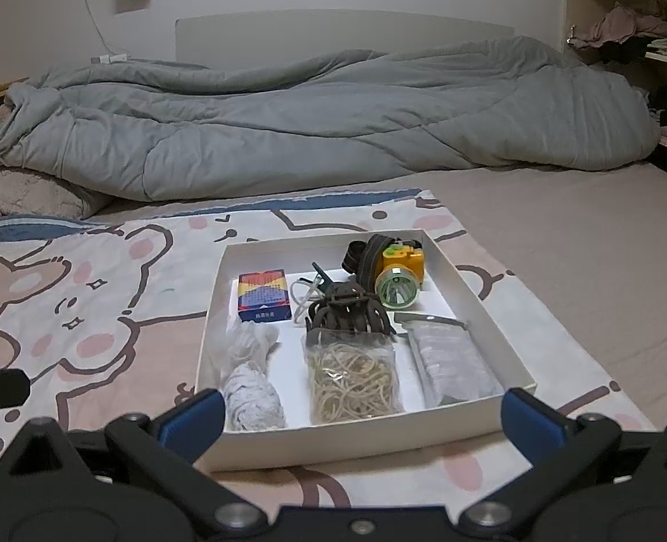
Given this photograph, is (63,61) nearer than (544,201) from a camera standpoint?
No

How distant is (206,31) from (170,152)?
0.606 metres

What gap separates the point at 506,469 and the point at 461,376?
0.096 m

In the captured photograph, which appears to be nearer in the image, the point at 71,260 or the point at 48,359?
the point at 48,359

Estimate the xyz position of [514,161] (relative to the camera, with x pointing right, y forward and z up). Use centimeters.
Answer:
(45.0, 98.5, 27.9)

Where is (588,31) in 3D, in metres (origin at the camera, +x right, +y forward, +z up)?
(0.912, 1.183, 0.898)

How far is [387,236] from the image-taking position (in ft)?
1.878

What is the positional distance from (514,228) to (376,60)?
2.379 feet

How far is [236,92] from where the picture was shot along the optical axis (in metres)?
1.075

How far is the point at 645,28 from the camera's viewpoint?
1.003 metres

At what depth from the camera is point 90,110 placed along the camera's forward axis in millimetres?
832

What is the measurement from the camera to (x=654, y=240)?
0.636 m

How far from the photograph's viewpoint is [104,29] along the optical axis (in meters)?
1.092

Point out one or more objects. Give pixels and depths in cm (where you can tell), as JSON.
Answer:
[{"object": "pale cord", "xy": [303, 293]}, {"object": "grey packet", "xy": [458, 365], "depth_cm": 37.1}, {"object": "grey duvet", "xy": [329, 117], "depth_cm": 90.0}, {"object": "yellow headlamp", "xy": [398, 278], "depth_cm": 47.4}, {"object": "white box", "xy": [358, 448], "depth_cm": 30.3}, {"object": "card box", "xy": [265, 297], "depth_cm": 49.1}]

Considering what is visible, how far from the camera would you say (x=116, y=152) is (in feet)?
2.590

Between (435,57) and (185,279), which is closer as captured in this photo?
(185,279)

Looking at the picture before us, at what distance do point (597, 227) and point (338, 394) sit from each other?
2.061 feet

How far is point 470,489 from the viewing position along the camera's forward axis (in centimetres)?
27.4
